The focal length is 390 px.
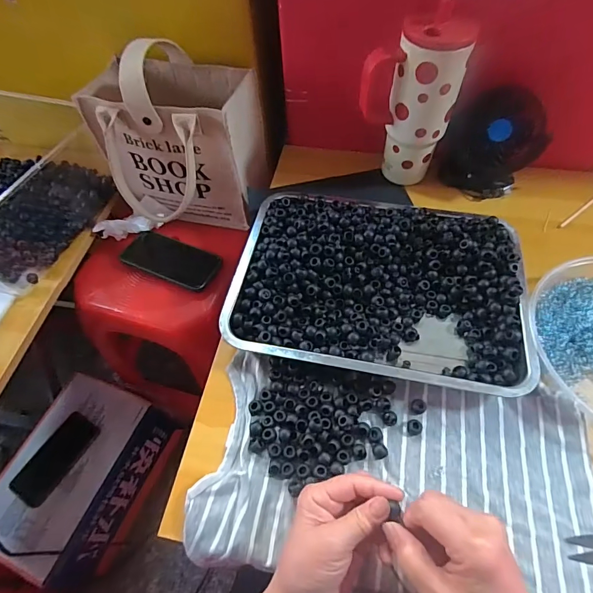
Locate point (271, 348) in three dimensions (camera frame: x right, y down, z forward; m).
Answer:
(-0.027, 0.056, 0.420)

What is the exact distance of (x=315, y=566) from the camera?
305 millimetres

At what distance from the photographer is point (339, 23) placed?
1.679ft

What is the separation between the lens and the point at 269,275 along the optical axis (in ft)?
1.527

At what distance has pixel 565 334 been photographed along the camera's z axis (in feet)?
1.456

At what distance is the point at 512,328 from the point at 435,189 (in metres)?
0.263

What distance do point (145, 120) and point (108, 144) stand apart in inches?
2.76

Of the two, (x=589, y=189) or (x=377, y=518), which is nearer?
(x=377, y=518)

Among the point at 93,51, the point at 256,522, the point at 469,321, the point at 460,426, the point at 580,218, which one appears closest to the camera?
the point at 256,522

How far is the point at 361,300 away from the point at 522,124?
0.314 meters

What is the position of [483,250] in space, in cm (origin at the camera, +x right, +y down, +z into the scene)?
(23.0, -5.7, 47.4)

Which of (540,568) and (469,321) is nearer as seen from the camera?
(540,568)

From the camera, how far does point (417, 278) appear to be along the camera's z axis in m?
0.487

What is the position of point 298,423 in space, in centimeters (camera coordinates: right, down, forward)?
(0.2, 13.4, 40.9)

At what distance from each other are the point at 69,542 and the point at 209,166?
685mm

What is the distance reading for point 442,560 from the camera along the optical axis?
11.25 inches

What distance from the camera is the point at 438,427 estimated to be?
0.411 meters

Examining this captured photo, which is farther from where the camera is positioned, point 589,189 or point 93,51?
point 93,51

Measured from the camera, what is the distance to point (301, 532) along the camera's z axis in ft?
1.049

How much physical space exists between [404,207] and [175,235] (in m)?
0.387

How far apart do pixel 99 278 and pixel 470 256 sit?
0.576 m

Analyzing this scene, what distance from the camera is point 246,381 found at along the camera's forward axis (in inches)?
17.61

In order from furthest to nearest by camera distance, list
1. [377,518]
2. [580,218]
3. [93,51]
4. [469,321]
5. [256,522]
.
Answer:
[93,51]
[580,218]
[469,321]
[256,522]
[377,518]
